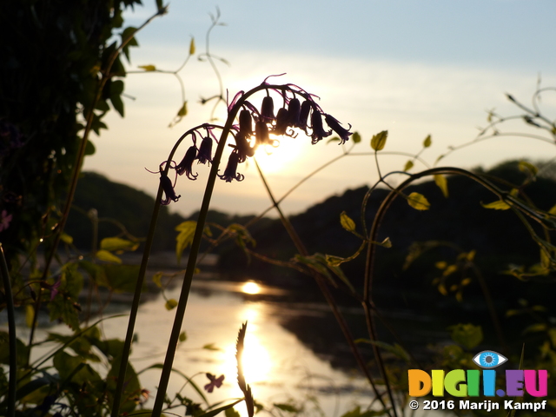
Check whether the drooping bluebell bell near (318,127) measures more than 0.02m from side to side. nope
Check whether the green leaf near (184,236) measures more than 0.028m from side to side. nope
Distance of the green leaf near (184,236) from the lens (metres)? around 0.537m
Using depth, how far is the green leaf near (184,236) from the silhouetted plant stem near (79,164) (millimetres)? around 106mm
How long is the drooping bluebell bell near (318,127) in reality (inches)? around 0.6in
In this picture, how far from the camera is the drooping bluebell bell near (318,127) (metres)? around 0.383m
